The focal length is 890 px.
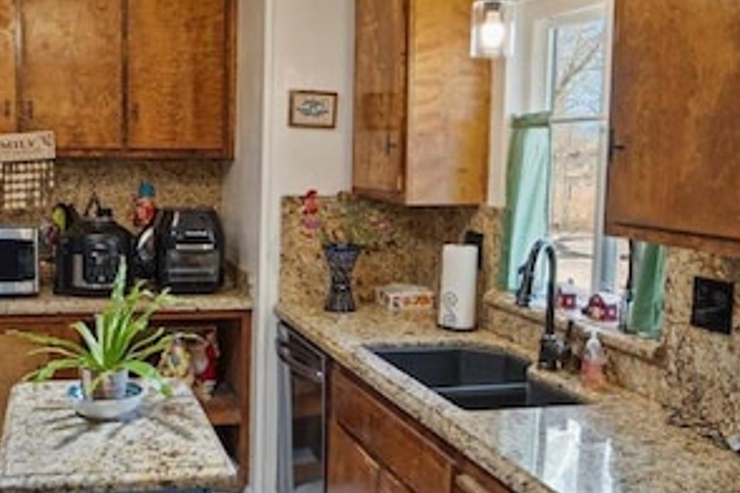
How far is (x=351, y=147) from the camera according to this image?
141 inches

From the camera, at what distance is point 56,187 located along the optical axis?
387cm

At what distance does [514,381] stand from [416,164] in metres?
0.81

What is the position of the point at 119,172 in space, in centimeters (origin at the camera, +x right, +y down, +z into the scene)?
(-115, -34, 397)

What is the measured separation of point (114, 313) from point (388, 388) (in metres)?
0.80

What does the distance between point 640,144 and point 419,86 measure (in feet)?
4.08

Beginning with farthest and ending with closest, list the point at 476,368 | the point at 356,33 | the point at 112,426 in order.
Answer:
1. the point at 356,33
2. the point at 476,368
3. the point at 112,426

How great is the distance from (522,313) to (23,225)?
2.12 metres

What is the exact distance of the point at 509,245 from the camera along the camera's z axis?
313 centimetres

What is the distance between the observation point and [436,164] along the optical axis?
10.4ft

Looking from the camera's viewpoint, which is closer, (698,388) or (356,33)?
(698,388)

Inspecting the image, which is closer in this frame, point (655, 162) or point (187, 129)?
point (655, 162)

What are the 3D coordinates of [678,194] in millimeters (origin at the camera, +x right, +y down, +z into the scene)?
(602, -103, 1885)

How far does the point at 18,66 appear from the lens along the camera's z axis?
3.55 meters

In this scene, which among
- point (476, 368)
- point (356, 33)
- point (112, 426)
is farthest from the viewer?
point (356, 33)

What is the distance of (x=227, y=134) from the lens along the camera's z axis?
386cm

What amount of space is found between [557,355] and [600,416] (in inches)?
16.7

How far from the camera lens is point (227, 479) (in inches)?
68.4

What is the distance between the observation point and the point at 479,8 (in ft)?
8.42

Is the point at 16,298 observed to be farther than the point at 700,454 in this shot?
Yes

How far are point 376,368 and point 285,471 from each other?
1.15 m

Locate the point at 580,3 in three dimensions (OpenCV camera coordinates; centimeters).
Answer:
(62, -73, 280)

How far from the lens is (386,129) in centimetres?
325
